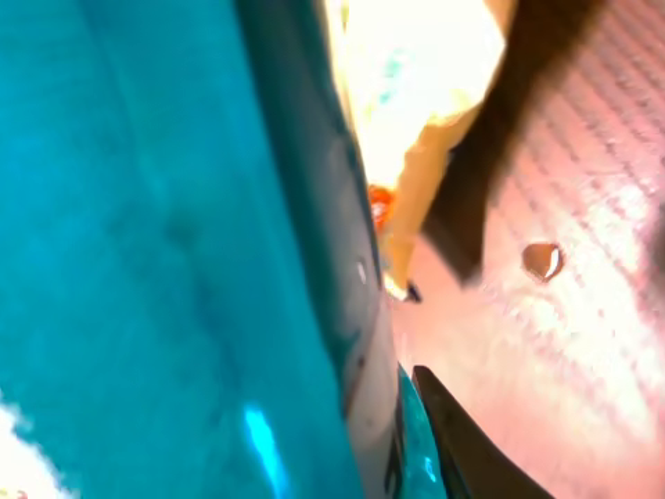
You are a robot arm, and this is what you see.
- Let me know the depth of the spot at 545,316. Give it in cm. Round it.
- 13 cm.
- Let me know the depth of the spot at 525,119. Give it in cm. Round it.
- 13 cm.
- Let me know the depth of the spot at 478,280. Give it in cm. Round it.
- 15 cm.
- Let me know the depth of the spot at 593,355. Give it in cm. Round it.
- 12 cm.
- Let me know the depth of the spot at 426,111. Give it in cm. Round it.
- 12 cm.
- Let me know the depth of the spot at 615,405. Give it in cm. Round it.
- 12 cm.
